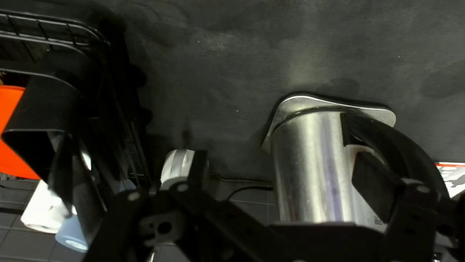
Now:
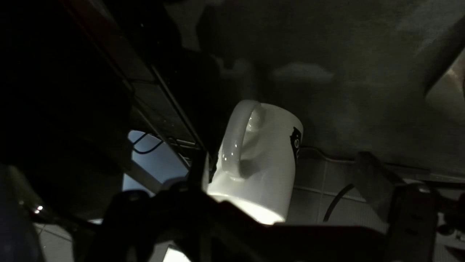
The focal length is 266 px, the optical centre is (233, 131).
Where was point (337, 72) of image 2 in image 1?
[226, 140]
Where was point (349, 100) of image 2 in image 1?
[232, 152]
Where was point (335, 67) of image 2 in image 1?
[225, 138]
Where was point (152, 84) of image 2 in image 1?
[129, 147]
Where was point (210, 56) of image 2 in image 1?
[159, 129]
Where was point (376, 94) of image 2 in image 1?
[244, 150]
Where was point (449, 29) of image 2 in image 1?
[265, 128]
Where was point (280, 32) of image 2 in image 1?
[200, 123]
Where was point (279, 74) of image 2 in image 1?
[197, 140]
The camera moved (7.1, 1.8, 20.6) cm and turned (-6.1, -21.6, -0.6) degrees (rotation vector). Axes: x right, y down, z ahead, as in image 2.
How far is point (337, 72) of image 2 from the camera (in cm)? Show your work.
Match in image 1: (226, 140)
Lens distortion: small
Corrected for the turn = (226, 140) rotated by (6.1, 21.6, 0.6) degrees = (331, 111)
Parallax in y = 111 - 72 = 39 px
Pixels from centre = 111 - 131 = -20 px
Depth = (focal length × move down - pixels from centre × move ahead) / parallax = (266 × 1.8 - (-20) × 20.6) / 39 = (478.8 - (-412)) / 39 = 890.8 / 39 = 22.8 cm
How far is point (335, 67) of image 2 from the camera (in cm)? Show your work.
Match in image 1: (225, 138)
Lens distortion: small
Corrected for the turn = (225, 138) rotated by (6.1, 21.6, 0.6) degrees = (329, 109)
Parallax in y = 109 - 67 = 42 px
Pixels from centre = 109 - 131 = -22 px
Depth = (focal length × move down - pixels from centre × move ahead) / parallax = (266 × 1.8 - (-22) × 20.6) / 42 = (478.8 - (-453.2)) / 42 = 932 / 42 = 22.2 cm
